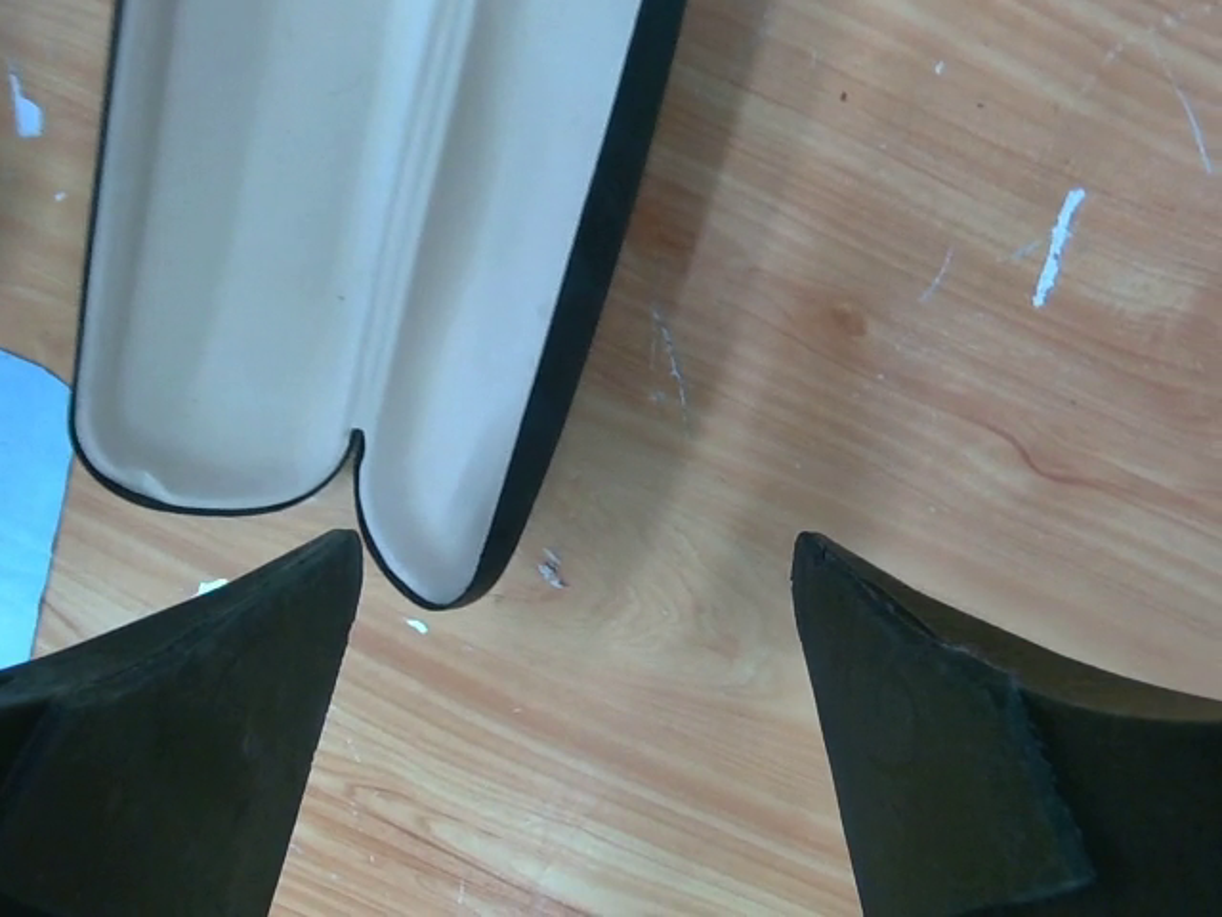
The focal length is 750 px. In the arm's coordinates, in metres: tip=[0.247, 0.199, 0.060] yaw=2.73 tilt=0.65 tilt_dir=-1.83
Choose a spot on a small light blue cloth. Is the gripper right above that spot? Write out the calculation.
Small light blue cloth: pixel (35, 447)
Going straight down, the gripper lands at: (601, 490)
Offset right in the image ≈ -0.163 m
Offset up in the image ≈ 0.006 m
Image right, in the arm's axes = (cos(yaw), sin(yaw)) = (cos(2.73), sin(2.73)) = (-0.916, 0.400)
Image up, in the arm's axes = (-sin(yaw), cos(yaw)) = (-0.400, -0.916)
Move = offset right × image right + offset up × image up = -0.163 × (-0.916, 0.400) + 0.006 × (-0.400, -0.916) = (0.147, -0.071) m
New position = tip + move = (0.247, 0.199) + (0.147, -0.071) = (0.394, 0.128) m
Length of the move = √(0.147² + (-0.071)²) = 0.163 m
Lined up (within 0.02 m)? 0.163 ≥ 0.02, so no
